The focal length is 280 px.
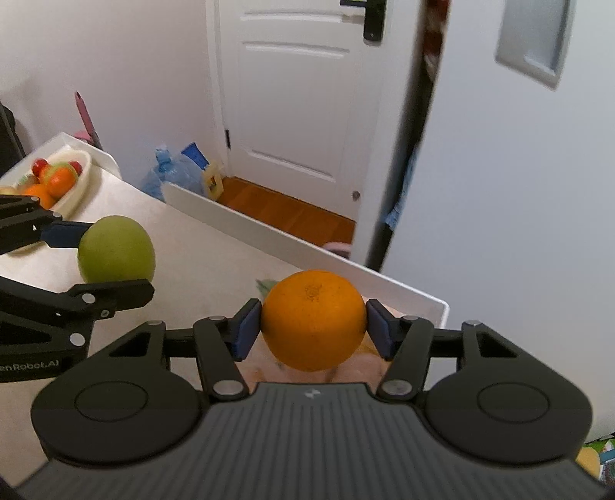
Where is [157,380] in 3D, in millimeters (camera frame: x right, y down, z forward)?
(-36, 33, 53)

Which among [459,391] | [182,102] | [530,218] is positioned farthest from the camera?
[182,102]

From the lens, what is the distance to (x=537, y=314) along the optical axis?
22.2cm

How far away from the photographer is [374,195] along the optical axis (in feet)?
0.78

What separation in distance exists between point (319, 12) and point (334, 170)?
672 mm

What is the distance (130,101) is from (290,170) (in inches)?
31.39

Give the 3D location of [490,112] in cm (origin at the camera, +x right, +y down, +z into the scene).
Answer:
(11.5, -8.0, 14.6)

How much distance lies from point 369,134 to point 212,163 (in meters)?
0.77

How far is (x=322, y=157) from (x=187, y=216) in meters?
1.02

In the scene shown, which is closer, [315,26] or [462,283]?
[462,283]

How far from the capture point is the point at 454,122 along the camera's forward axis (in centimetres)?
16.4

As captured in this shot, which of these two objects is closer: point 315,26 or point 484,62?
point 484,62

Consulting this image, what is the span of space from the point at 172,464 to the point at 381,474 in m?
0.04

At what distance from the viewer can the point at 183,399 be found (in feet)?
0.16

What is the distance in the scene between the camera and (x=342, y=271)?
0.19 m

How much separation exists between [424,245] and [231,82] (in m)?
1.25

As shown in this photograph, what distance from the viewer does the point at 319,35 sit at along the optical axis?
0.84 meters

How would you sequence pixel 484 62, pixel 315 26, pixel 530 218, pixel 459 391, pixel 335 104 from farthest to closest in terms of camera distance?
pixel 335 104, pixel 315 26, pixel 530 218, pixel 484 62, pixel 459 391

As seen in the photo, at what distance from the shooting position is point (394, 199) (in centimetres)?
24.6

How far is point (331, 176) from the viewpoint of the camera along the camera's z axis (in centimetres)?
124.8

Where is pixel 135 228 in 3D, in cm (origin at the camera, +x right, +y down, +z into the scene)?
(-10.6, -0.5, 15.0)

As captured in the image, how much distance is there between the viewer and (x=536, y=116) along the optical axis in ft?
0.42

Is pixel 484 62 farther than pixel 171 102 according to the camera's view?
No
